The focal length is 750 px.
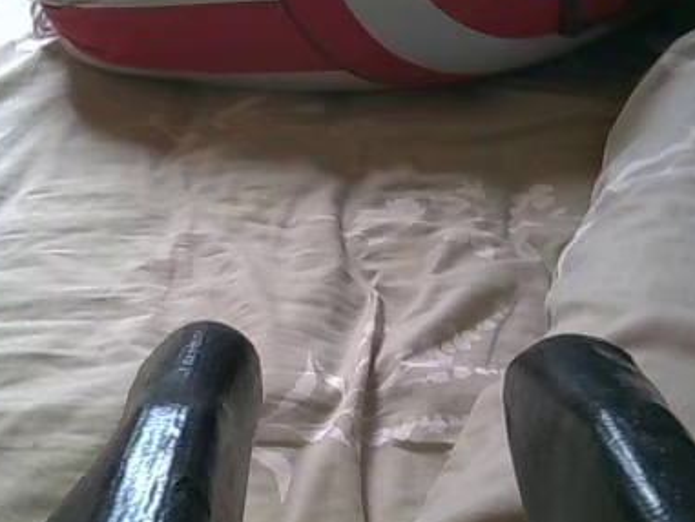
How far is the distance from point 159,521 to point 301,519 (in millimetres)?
304

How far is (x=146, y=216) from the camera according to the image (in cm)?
54.4

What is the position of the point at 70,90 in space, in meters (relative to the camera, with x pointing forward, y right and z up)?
(0.692, -0.261, 0.160)

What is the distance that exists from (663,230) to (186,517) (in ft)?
1.25

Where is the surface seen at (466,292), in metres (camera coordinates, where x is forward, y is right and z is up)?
(0.486, 0.079, -0.022)

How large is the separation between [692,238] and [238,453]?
0.36 metres

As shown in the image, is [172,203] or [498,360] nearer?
[498,360]

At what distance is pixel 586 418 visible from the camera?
76 millimetres

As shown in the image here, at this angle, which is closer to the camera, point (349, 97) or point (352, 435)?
point (352, 435)

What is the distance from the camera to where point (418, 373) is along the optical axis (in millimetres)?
426

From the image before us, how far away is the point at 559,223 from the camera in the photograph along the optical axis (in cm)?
55.6

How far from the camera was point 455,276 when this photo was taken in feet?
1.64

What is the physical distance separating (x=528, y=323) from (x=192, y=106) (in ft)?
1.23

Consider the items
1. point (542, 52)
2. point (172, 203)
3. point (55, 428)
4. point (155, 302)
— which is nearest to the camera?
point (55, 428)

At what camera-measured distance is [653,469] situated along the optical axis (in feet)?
0.22

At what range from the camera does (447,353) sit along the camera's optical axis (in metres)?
0.44

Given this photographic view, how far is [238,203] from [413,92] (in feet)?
0.72

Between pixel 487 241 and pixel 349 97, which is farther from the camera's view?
pixel 349 97

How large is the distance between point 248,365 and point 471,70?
0.61 m

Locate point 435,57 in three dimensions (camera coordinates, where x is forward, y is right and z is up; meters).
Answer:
(0.643, 0.075, 0.174)

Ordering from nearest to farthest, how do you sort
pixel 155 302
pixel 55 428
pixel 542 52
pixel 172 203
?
pixel 55 428 → pixel 155 302 → pixel 172 203 → pixel 542 52

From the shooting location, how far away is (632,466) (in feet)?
0.23

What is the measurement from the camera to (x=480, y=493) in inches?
11.06
